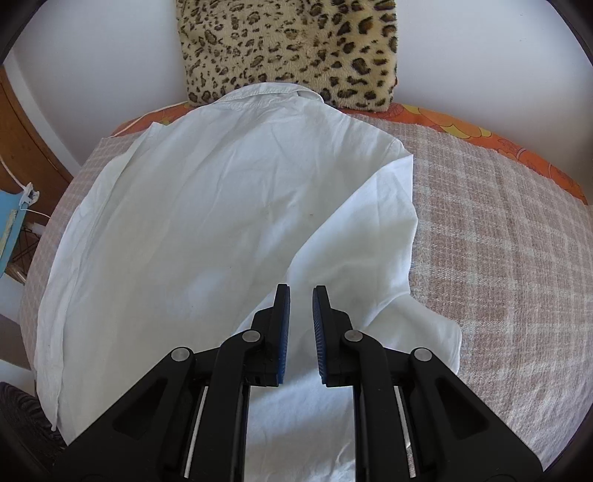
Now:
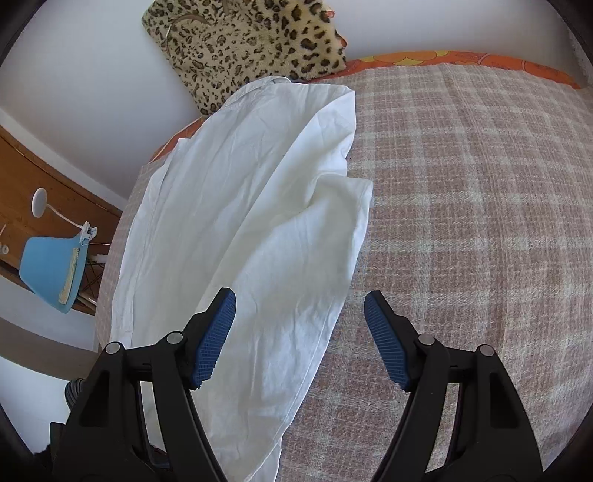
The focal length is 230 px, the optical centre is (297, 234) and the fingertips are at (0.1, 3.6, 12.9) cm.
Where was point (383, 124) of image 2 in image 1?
[440, 213]
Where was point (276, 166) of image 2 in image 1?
[305, 236]
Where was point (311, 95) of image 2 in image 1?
[354, 134]
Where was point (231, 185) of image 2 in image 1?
[216, 229]
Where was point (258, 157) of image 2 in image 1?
[267, 201]
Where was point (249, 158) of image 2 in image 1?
[252, 197]
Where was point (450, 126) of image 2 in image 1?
[500, 239]
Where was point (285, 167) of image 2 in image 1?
[320, 243]
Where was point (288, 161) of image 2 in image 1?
[326, 234]
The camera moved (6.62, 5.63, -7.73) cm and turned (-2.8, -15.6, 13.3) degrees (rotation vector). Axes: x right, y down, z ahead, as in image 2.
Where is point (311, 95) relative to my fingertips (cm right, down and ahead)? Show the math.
Same point in image 1: (354, 134)
Lens distortion: large, but it has little effect on this depth
Without the rotation = (354, 134) rotated by (2.8, 15.6, -13.3) degrees = (398, 90)
Shift in x = 398 - 311 = 87 px
Pixels from centre = 398 - 297 = 101 px
Depth = (focal length · move right - pixels from centre · move ahead) / shift = (230 · 6.62 - 101 · (-7.73)) / 87 = (1522.6 - (-780.73)) / 87 = 2303.33 / 87 = 26.5 cm
Right of the camera ≈ 1.9 cm
Down from the camera ≈ -18.6 cm
Offset = (right, down, depth) - fingertips = (1.9, -18.6, 26.5) - (0.1, 3.6, 12.9) = (1.8, -22.2, 13.6) cm
Between the fingers? no
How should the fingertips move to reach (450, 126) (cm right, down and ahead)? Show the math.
Same point in image 1: (500, 239)
Lens distortion: too large to triangulate
Depth by eye ≈ 17.0 cm
Right of the camera ≈ 15.0 cm
Down from the camera ≈ -10.6 cm
Offset = (right, down, depth) - fingertips = (15.0, -10.6, 17.0) - (0.1, 3.6, 12.9) = (14.9, -14.2, 4.1) cm
Between the fingers? no
